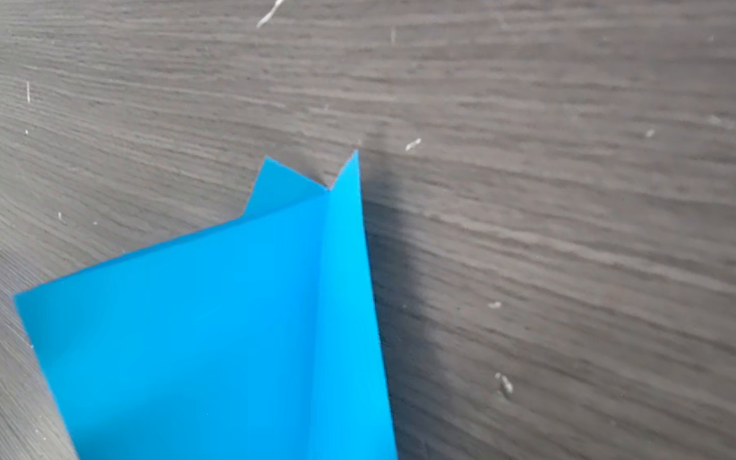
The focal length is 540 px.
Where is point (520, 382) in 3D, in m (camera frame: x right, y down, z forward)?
(0.030, 0.029, 0.106)

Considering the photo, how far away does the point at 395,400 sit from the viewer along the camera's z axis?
0.408ft

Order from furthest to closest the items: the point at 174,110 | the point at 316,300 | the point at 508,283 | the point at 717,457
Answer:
the point at 174,110, the point at 316,300, the point at 508,283, the point at 717,457

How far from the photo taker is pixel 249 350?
123mm

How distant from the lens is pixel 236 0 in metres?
0.171

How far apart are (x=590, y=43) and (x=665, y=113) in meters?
0.019

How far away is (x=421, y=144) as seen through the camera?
0.126 m

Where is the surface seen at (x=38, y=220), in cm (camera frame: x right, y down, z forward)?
(-16.3, -0.3, 26.4)

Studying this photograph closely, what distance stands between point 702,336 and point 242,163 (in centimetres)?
12.5

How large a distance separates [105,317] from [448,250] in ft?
0.241

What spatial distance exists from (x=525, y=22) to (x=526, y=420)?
7.3 cm

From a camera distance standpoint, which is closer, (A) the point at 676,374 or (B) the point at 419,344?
(A) the point at 676,374

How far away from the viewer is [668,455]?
3.51 inches

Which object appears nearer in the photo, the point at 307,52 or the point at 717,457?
the point at 717,457

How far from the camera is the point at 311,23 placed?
15.0cm

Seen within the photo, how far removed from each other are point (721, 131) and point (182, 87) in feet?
0.509

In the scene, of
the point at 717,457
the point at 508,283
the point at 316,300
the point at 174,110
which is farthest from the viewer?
the point at 174,110

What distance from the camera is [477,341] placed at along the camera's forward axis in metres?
0.113

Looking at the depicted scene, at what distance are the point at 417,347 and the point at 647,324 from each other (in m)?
0.047

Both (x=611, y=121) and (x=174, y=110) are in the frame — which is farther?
(x=174, y=110)

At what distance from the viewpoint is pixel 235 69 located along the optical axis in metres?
0.170

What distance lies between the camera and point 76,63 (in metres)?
0.238

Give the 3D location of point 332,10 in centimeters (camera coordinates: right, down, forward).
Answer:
(-0.9, -5.0, 14.5)
